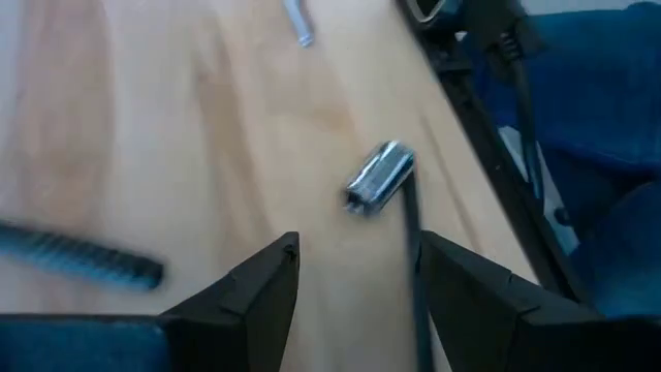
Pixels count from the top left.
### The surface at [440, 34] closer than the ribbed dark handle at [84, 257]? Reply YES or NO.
NO

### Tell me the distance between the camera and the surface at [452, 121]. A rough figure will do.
6 in

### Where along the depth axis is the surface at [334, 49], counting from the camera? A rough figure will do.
6 in

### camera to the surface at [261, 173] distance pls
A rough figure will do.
5 in

